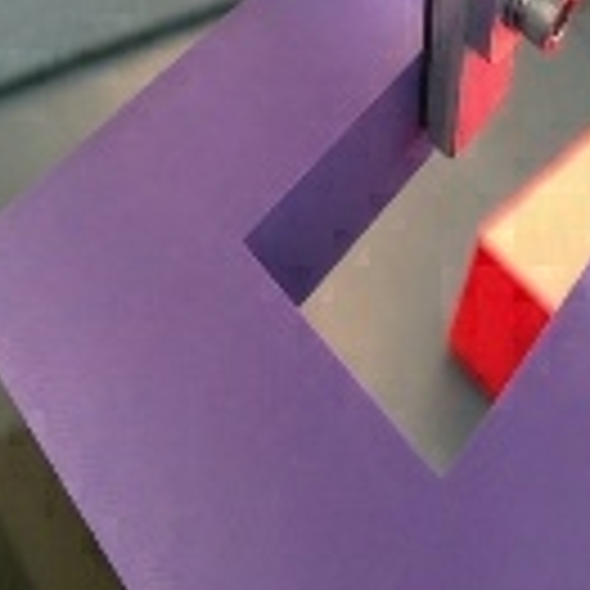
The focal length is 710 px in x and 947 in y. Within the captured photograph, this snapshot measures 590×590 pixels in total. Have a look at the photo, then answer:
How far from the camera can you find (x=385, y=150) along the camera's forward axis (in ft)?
0.447

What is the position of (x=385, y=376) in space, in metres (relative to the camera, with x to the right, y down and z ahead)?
(0.039, 0.026, 0.306)

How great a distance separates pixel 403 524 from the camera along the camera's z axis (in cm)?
9.7

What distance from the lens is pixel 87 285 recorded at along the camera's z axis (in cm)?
11.4

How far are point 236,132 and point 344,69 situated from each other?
0.022m

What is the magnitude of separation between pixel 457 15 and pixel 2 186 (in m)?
0.269

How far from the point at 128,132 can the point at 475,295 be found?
0.199m

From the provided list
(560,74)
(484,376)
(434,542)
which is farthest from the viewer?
(560,74)

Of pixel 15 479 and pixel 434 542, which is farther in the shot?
pixel 15 479

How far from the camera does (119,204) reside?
120mm

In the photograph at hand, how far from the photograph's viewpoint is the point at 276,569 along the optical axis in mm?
96

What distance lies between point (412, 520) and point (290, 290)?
0.048 meters

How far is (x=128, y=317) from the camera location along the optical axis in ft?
0.366

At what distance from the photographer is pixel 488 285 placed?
0.285 metres

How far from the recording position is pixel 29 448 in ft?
0.850

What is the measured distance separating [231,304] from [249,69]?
0.122 feet

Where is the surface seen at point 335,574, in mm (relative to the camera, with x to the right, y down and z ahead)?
(6, 27, 96)

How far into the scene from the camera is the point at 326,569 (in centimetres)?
9.6

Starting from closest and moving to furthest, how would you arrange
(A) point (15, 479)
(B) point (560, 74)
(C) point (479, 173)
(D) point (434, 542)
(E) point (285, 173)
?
(D) point (434, 542)
(E) point (285, 173)
(A) point (15, 479)
(C) point (479, 173)
(B) point (560, 74)

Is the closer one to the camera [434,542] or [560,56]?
[434,542]

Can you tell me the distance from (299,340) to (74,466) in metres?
0.034

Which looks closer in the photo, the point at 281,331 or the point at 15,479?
the point at 281,331

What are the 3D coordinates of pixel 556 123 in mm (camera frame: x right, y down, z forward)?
(165, -81, 427)
